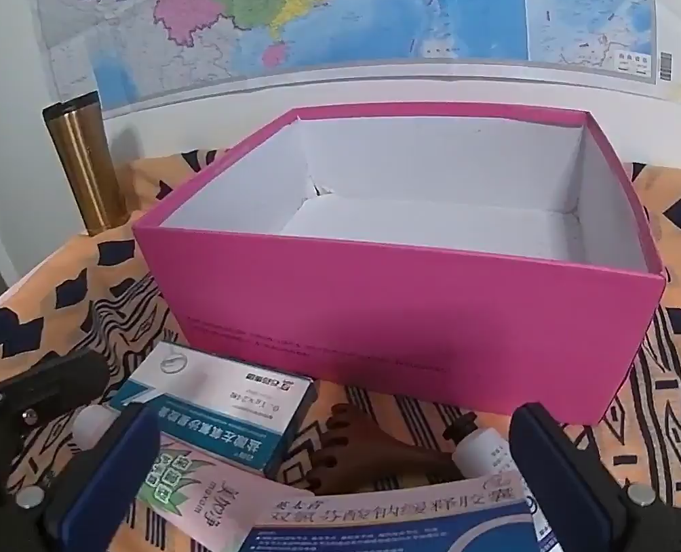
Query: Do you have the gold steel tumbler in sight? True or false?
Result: True.
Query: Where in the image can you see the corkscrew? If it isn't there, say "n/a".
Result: n/a
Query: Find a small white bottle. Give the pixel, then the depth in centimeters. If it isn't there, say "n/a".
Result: 484,446, 16 cm
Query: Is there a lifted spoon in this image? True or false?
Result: False.
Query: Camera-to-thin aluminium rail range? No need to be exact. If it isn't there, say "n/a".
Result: n/a
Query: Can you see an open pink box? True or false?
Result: True.
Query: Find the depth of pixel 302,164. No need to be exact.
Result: 43 cm.
